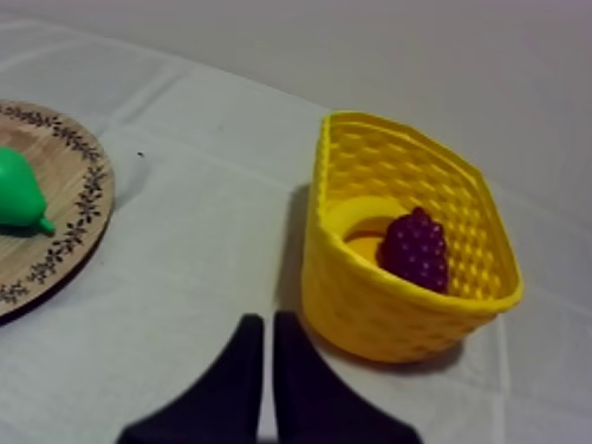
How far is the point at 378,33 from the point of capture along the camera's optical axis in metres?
0.569

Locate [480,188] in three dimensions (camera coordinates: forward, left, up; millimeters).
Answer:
(416, -177, 32)

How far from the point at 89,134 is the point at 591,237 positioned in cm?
74.7

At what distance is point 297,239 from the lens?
431mm

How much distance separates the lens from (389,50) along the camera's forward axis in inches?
22.78

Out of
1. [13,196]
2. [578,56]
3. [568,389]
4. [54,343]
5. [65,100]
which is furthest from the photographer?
[578,56]

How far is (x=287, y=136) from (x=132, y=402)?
375mm

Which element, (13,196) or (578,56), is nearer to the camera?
(13,196)

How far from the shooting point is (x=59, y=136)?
41.5 cm

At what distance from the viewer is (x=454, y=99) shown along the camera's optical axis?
0.600 m

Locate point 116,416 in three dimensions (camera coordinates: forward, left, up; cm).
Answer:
(25.7, 11.3, -12.3)

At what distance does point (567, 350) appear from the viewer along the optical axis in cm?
43.6

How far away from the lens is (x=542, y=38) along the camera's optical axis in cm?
52.7

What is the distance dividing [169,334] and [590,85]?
63.3cm

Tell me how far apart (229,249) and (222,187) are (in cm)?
8.2

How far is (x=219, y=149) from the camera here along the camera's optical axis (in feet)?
1.612

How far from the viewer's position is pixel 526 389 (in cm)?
37.9

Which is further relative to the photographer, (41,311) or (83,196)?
(83,196)

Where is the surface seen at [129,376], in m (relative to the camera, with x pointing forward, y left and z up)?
(0.281, 0.111, -0.103)

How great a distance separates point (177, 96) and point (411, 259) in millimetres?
347

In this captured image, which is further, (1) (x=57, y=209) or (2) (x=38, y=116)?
(2) (x=38, y=116)

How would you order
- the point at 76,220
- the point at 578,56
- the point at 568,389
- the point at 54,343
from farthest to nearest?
the point at 578,56
the point at 568,389
the point at 76,220
the point at 54,343

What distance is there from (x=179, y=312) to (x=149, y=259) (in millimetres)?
55
